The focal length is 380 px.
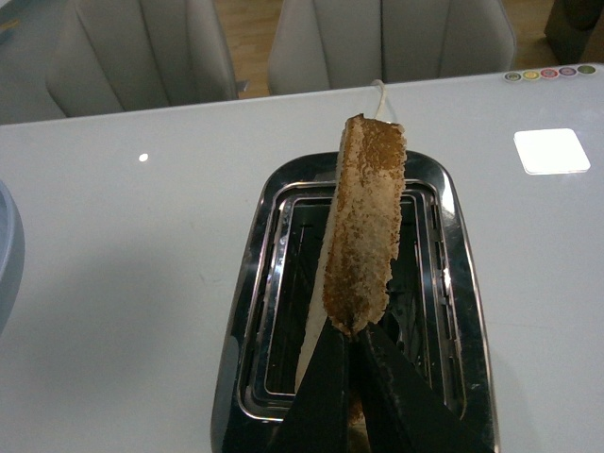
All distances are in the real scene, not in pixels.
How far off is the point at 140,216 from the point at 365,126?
53.3 cm

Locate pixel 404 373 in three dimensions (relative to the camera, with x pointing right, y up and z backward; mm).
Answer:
(20, -28, -74)

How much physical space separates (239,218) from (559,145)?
0.47m

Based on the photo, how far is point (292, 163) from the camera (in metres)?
0.32

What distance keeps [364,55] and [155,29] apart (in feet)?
1.55

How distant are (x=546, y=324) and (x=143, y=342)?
451 mm

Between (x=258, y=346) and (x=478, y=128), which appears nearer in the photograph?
(x=258, y=346)

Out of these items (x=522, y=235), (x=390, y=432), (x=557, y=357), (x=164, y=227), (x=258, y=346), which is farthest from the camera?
(x=164, y=227)

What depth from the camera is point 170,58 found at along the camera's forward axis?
34.17 inches

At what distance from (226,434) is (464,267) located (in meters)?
0.17

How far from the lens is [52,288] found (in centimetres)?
52.2

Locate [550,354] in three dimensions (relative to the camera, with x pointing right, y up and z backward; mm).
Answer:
(247, -123, -370)

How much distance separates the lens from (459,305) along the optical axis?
0.715ft

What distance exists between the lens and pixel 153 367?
0.43m

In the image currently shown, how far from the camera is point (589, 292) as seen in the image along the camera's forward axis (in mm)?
401

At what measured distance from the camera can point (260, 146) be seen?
2.064ft

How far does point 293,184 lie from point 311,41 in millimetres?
605

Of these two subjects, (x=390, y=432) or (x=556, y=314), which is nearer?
(x=390, y=432)

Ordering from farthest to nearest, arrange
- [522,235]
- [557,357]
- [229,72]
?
[229,72]
[522,235]
[557,357]

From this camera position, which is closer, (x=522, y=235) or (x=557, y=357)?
(x=557, y=357)

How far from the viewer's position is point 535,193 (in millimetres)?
487

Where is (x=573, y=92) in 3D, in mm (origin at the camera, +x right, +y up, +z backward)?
(425, 217, -585)

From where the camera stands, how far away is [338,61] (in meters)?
0.83
